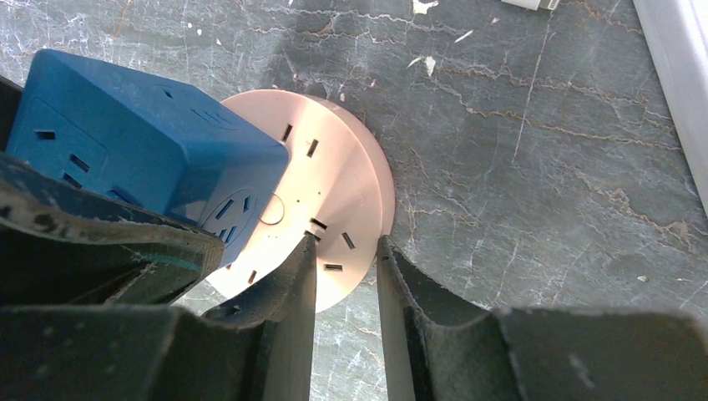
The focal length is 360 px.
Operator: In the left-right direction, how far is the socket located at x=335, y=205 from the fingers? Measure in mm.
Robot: left: 5
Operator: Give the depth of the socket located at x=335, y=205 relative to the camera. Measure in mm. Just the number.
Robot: 146
